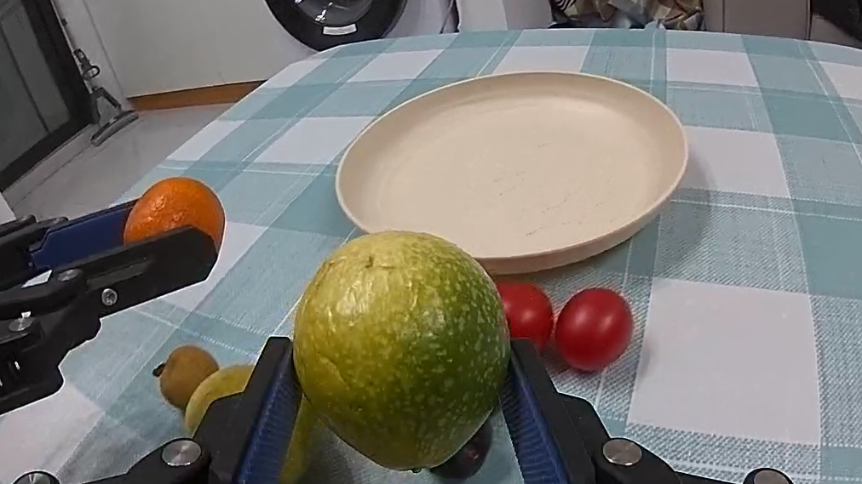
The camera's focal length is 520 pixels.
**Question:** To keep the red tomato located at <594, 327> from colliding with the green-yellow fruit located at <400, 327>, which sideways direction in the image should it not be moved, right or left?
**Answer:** left

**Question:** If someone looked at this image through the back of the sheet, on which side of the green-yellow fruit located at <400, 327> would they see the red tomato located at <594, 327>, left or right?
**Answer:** left

